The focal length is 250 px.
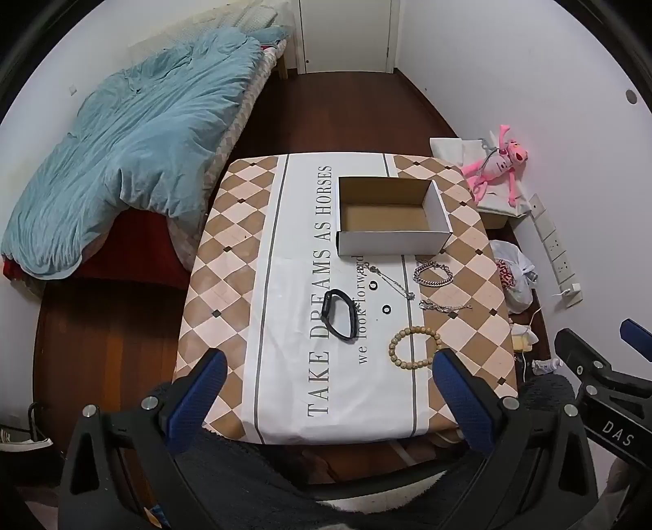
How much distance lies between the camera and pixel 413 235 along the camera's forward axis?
36.4cm

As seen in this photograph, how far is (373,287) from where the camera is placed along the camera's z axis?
1.303ft

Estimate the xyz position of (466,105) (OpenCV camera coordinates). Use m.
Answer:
(0.771, -0.953, 0.986)

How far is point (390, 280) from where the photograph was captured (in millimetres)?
401

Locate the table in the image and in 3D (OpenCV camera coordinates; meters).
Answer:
[228,261], at (-0.178, -0.028, 0.423)

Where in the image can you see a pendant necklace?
(391, 281)

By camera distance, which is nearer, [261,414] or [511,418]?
[511,418]

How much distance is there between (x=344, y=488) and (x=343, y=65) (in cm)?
283.2

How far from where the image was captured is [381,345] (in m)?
0.357

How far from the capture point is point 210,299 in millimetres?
393

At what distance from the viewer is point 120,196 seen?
374 millimetres

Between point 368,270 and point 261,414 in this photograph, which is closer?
point 261,414

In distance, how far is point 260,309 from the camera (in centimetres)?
38.4

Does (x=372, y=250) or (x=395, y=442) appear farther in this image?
(x=395, y=442)

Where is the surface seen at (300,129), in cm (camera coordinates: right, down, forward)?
(-16.5, -89.9, 132.7)

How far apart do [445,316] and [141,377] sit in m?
1.051

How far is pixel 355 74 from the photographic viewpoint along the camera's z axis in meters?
1.808

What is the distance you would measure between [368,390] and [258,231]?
334 mm

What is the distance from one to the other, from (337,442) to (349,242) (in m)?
0.304
